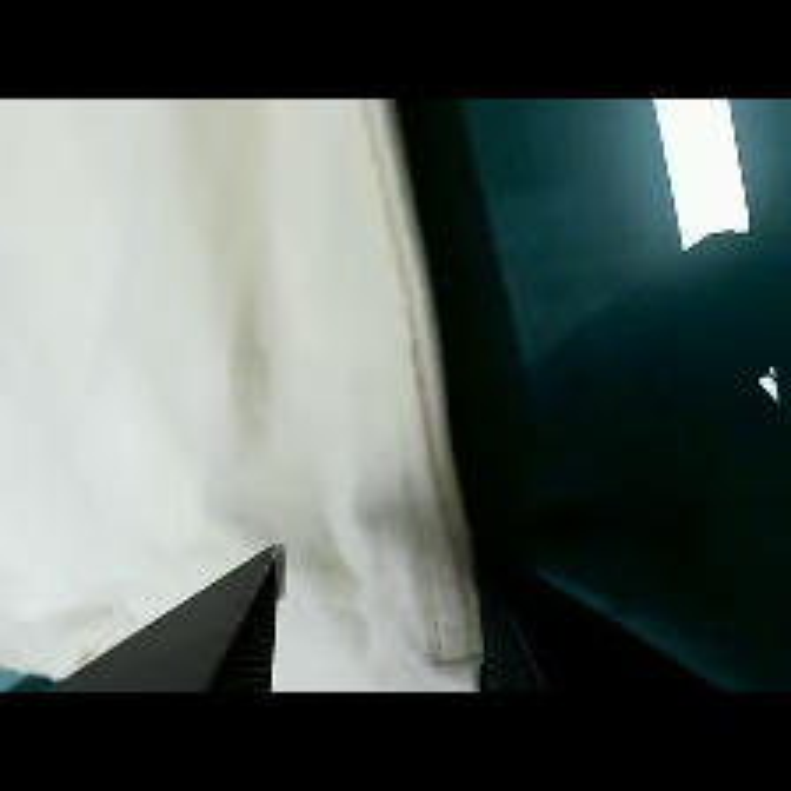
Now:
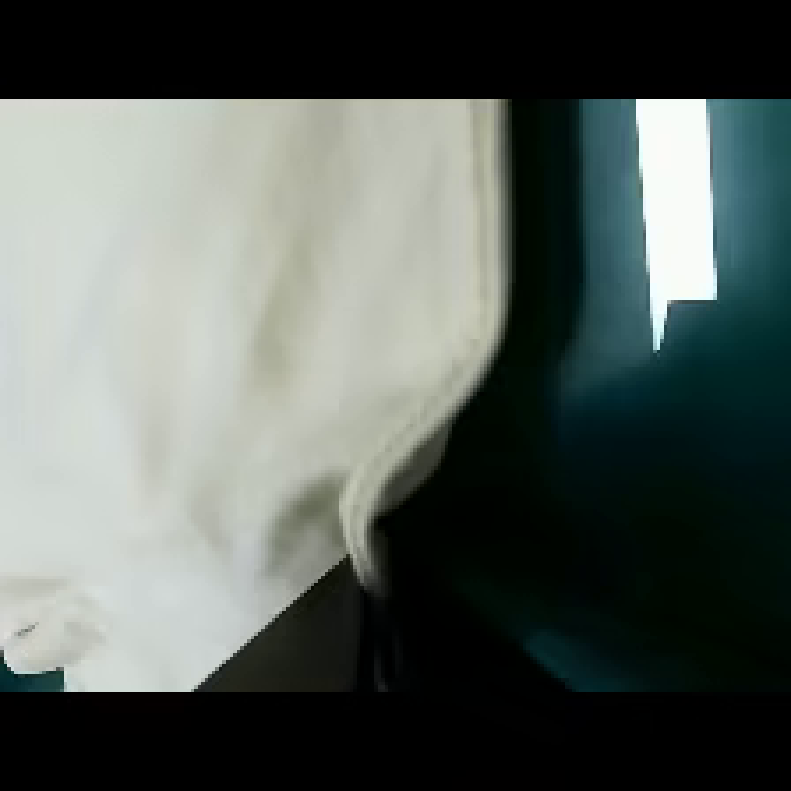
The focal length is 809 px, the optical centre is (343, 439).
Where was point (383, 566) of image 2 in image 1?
on the gripper
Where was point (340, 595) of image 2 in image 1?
on the gripper
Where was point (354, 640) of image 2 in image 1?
on the gripper
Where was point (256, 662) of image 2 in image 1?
on the gripper
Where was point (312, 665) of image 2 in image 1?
on the gripper
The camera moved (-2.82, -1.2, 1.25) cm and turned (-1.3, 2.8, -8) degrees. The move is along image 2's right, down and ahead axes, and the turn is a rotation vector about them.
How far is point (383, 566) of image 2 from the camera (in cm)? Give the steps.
In image 1: it moves with the camera, so can't triangulate
Depth by eye ≈ 15.0 cm
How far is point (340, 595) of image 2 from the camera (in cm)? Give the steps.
In image 1: it moves with the camera, so can't triangulate
Depth by eye ≈ 13.8 cm
